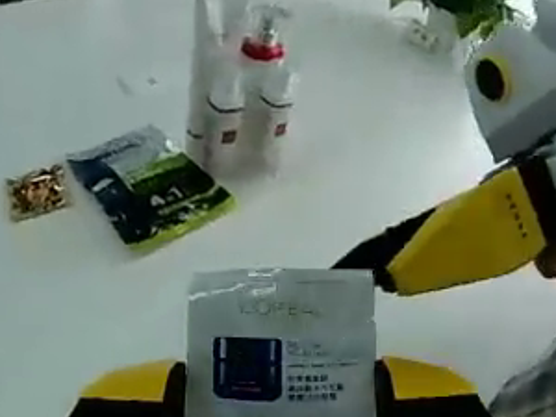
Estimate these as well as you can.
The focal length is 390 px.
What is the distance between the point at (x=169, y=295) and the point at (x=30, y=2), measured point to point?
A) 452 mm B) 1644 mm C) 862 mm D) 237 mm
C
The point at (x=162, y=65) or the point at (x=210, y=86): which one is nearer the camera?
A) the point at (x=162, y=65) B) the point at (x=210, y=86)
B
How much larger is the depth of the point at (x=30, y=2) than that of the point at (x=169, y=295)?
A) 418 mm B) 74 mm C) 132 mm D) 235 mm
A
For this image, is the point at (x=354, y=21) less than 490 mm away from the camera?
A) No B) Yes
A
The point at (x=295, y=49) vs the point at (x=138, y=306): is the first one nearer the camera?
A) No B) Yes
A
